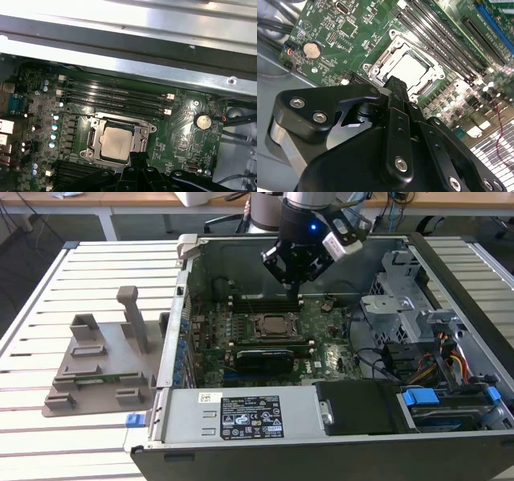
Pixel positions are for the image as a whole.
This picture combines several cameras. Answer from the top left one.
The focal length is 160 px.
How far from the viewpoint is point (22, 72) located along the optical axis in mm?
236

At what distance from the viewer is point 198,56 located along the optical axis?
7.6cm

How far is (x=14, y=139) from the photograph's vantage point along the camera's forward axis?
227 mm

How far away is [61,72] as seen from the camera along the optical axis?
9.21 inches

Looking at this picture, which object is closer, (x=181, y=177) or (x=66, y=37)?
(x=66, y=37)

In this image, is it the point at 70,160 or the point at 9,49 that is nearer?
the point at 9,49

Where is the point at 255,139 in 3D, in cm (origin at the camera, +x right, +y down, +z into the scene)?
(19.5, 6.3, 23.9)

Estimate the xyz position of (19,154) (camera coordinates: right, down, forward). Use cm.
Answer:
(-16.2, 8.5, 23.5)

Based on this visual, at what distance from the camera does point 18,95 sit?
0.24m

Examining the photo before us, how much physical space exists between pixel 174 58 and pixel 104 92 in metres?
0.16

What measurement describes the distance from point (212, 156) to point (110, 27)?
0.827ft

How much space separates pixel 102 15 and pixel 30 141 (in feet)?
0.73

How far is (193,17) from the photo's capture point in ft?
0.78

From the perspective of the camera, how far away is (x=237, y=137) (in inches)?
9.42

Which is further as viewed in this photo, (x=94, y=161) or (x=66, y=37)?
(x=94, y=161)

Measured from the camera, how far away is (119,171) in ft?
0.38

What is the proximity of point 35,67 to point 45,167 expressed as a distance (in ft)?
0.50
